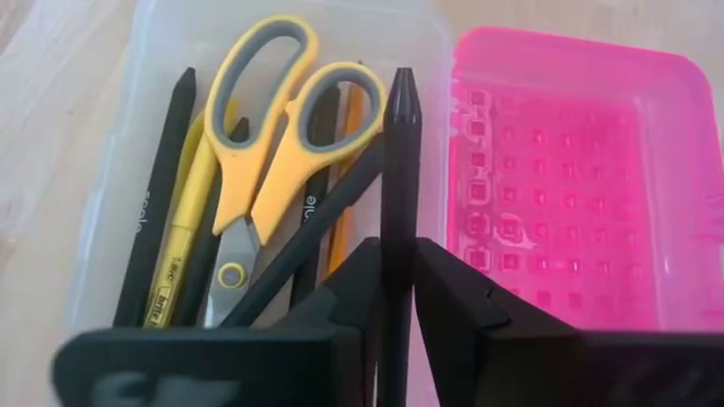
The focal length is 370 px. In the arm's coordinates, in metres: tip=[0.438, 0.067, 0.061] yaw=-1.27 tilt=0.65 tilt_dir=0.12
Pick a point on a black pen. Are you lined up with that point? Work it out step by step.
Black pen: pixel (398, 170)
Where the gripper would land if lowered vertically: (396, 264)
Gap right in the image: about -0.005 m
Gap up in the image: about 0.020 m
Image right, in the arm's axes = (cos(yaw), sin(yaw)) = (cos(-1.27), sin(-1.27)) = (0.296, -0.955)
Image up, in the arm's axes = (-sin(yaw), cos(yaw)) = (0.955, 0.296)
Move = gap right * image right + gap up * image up = -0.005 * (0.296, -0.955) + 0.020 * (0.955, 0.296) = (0.018, 0.011) m
New position = tip + move = (0.438, 0.067) + (0.018, 0.011) = (0.456, 0.078) m
Length of the move = sqrt(0.018^2 + 0.011^2) = 0.021 m
Lined up (within 0.02 m)? 0.021 >= 0.02, so no
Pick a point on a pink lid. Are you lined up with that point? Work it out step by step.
Pink lid: pixel (566, 182)
Where the gripper would land if lowered vertically: (396, 264)
Gap right in the image: about 0.106 m
Gap up in the image: about 0.052 m
Image right, in the arm's axes = (cos(yaw), sin(yaw)) = (cos(-1.27), sin(-1.27)) = (0.296, -0.955)
Image up, in the arm's axes = (-sin(yaw), cos(yaw)) = (0.955, 0.296)
Move = gap right * image right + gap up * image up = 0.106 * (0.296, -0.955) + 0.052 * (0.955, 0.296) = (0.081, -0.086) m
New position = tip + move = (0.438, 0.067) + (0.081, -0.086) = (0.519, -0.019) m
Length of the move = sqrt(0.081^2 + (-0.086)^2) = 0.118 m
Lined up (within 0.02 m)? 0.118 >= 0.02, so no
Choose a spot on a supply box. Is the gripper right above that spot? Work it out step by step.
Supply box: pixel (103, 204)
Where the gripper would land if lowered vertically: (396, 264)
Gap right in the image: about -0.118 m
Gap up in the image: about 0.031 m
Image right, in the arm's axes = (cos(yaw), sin(yaw)) = (cos(-1.27), sin(-1.27)) = (0.296, -0.955)
Image up, in the arm's axes = (-sin(yaw), cos(yaw)) = (0.955, 0.296)
Move = gap right * image right + gap up * image up = -0.118 * (0.296, -0.955) + 0.031 * (0.955, 0.296) = (-0.005, 0.122) m
New position = tip + move = (0.438, 0.067) + (-0.005, 0.122) = (0.433, 0.189) m
Length of the move = sqrt((-0.005)^2 + 0.122^2) = 0.122 m
Lined up (within 0.02 m)? 0.122 >= 0.02, so no
